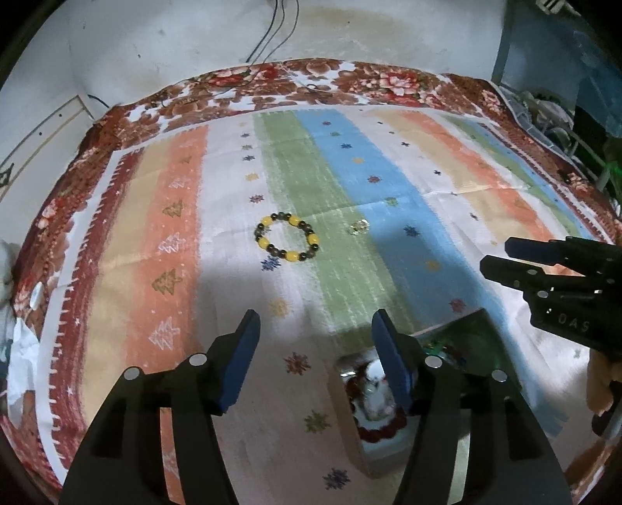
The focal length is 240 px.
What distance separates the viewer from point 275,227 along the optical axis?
1.004ft

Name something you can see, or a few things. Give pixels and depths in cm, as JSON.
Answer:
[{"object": "box", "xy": [350, 427], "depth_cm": 16.4}]

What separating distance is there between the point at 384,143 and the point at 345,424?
19.60 inches

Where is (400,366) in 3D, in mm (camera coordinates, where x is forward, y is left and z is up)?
(75, -30, -39)

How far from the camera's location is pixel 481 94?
2.473ft

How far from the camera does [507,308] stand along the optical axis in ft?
0.76

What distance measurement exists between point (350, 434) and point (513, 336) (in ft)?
0.74

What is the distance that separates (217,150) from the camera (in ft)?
1.40

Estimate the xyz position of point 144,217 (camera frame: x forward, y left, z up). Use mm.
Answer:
(315, 279, 64)

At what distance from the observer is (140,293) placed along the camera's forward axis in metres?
0.24

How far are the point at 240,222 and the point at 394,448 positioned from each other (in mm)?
317

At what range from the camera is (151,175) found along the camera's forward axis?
38.6cm

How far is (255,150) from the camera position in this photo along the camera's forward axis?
42.3 centimetres

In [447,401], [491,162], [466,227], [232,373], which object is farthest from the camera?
[491,162]

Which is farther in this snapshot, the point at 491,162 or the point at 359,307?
the point at 491,162

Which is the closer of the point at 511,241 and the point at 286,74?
the point at 511,241

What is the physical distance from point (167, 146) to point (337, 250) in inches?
19.48

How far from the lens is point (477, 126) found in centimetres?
65.7
